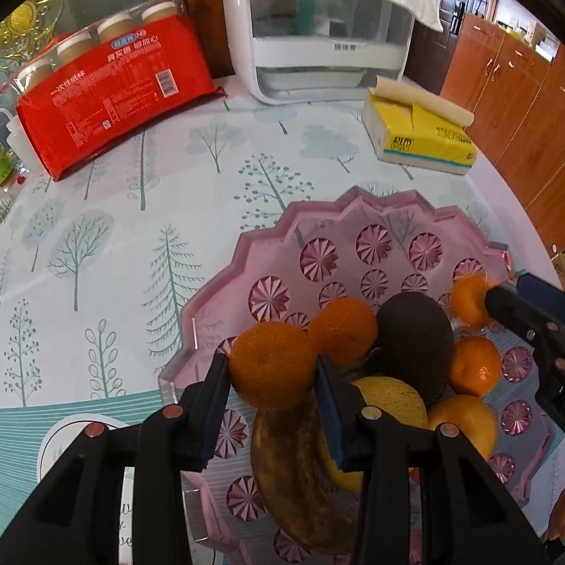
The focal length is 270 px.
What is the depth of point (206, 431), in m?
0.075
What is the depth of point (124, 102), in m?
0.255
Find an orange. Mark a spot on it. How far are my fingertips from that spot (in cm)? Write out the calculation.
Where the fingertips would meet: pixel (267, 364), depth ~ 13.1 cm
Orange: pixel (272, 364), depth ~ 10.4 cm
Forward = object depth - fingertip depth = 10.4 - 13.1 = -2.7 cm
Right of the fingertips ~ 0.2 cm
Down from the fingertips ~ -0.7 cm
Straight-line distance = sqrt(forward**2 + right**2 + down**2) = sqrt((-2.7)**2 + 0.2**2 + (-0.7)**2) = 2.8 cm
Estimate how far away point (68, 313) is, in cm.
21.2
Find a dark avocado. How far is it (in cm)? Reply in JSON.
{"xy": [415, 335], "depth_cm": 14.0}
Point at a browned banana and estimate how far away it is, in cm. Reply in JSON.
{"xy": [296, 474], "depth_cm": 11.1}
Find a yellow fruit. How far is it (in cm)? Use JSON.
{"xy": [389, 398], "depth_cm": 11.8}
